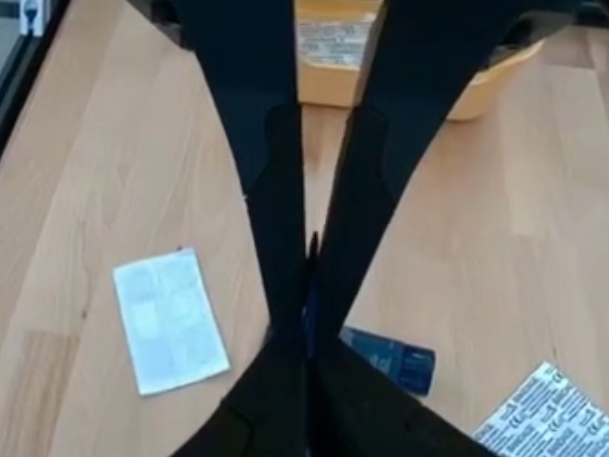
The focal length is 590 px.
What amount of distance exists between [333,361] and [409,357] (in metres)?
0.271

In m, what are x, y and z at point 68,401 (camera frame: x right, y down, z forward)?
(-0.139, 0.102, 0.331)

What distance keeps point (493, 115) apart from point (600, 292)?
16.6 cm

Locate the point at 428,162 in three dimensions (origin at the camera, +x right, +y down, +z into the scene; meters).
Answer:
(0.093, -0.050, 0.466)

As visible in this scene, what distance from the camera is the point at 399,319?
389 mm

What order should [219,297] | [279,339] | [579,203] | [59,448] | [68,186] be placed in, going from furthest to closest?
[579,203] → [68,186] → [219,297] → [59,448] → [279,339]

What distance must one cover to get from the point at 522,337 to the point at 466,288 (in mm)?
47

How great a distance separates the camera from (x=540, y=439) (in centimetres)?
35.6

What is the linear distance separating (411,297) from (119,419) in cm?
20.2

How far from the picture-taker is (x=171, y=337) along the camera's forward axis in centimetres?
36.1

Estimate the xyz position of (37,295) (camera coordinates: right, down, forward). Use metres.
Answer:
(-0.173, 0.043, 0.366)

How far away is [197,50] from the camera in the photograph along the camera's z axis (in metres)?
0.101

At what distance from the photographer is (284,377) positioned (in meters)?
0.082

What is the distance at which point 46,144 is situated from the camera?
0.433 m

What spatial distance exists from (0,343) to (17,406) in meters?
0.043

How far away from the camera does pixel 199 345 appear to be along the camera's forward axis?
360 millimetres

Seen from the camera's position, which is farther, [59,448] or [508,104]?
[508,104]

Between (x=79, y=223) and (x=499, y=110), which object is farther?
(x=499, y=110)

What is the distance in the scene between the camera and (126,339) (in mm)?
357

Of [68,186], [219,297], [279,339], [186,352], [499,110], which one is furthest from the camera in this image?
[499,110]

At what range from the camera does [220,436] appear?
0.064 meters

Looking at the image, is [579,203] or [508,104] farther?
[508,104]

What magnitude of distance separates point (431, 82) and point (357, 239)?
0.030 metres
